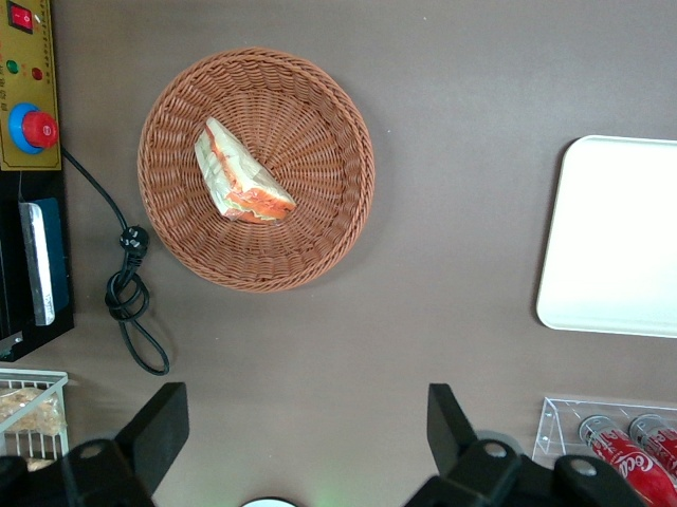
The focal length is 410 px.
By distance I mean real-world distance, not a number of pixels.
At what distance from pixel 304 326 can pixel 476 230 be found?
278 mm

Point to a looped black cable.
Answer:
(128, 301)

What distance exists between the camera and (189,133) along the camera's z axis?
1.742 feet

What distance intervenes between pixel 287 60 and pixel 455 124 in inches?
8.83

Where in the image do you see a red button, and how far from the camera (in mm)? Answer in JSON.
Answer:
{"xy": [41, 130], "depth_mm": 476}

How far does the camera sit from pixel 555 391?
1.989 feet

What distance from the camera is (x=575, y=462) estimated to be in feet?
0.32

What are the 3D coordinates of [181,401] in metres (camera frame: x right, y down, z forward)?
(-0.057, 0.051, 0.145)

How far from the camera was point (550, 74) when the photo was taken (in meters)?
0.51

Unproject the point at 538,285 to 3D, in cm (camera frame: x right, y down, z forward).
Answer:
(27.6, 3.7, 57.1)

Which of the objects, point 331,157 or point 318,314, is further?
point 318,314

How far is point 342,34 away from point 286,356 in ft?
1.46

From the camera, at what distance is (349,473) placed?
2.135 ft

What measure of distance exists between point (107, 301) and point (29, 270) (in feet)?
0.36

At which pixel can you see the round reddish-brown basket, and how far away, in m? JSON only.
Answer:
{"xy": [317, 117], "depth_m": 0.519}

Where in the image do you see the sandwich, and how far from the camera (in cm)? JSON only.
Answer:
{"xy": [242, 176], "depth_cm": 43.4}

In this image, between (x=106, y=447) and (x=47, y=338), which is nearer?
(x=106, y=447)

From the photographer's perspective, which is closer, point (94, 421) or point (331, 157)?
point (331, 157)

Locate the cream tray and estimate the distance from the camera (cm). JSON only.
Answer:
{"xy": [618, 238], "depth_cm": 55.0}

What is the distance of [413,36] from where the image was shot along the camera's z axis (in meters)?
0.51

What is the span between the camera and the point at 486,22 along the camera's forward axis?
1.645ft

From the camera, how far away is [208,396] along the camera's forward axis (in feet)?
2.06
